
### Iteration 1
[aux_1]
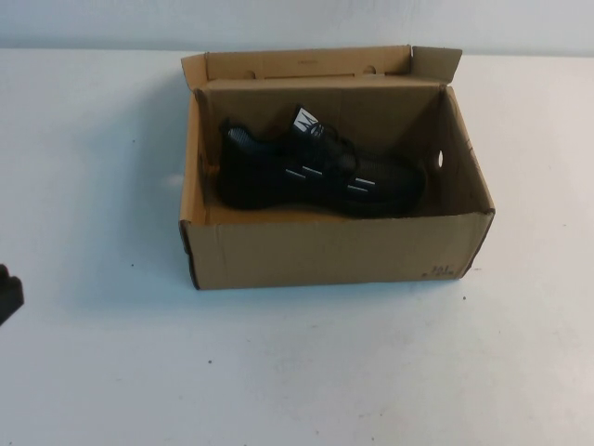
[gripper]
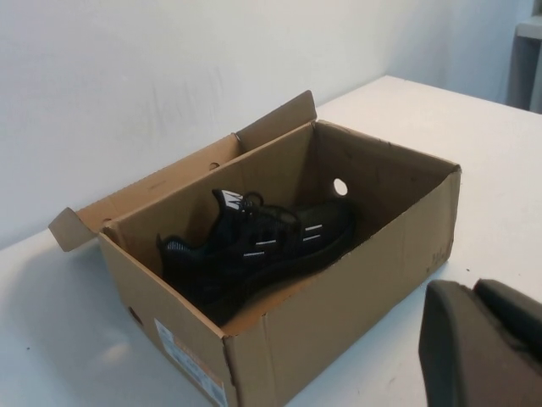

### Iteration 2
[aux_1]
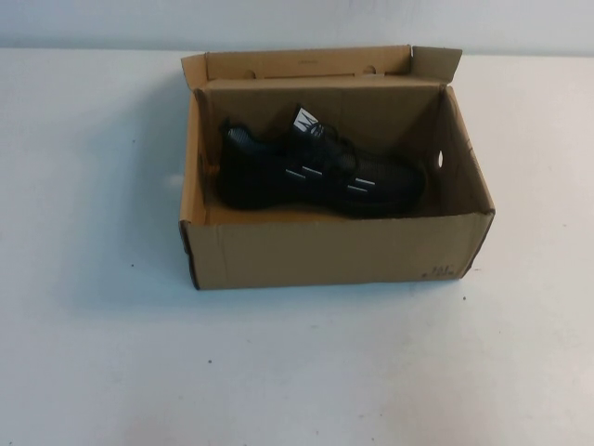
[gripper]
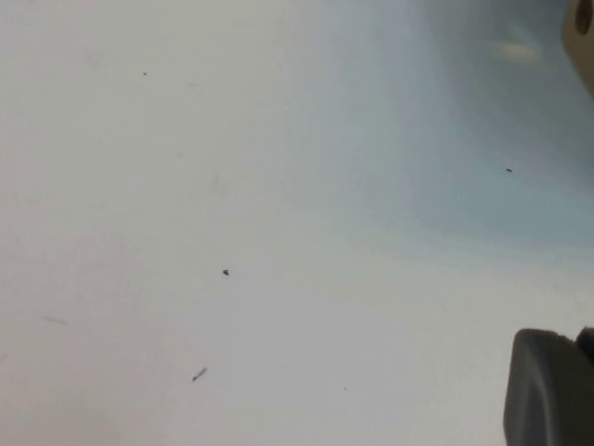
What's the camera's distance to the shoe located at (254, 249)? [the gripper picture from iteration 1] 559 mm
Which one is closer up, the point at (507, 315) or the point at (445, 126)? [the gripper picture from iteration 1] The point at (507, 315)
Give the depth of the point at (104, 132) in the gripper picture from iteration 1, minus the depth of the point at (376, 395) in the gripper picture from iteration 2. 522 mm
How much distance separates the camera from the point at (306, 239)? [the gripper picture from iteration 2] 304 mm
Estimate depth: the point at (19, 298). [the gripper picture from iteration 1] 639 mm
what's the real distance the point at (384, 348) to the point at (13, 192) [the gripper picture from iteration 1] 542 mm
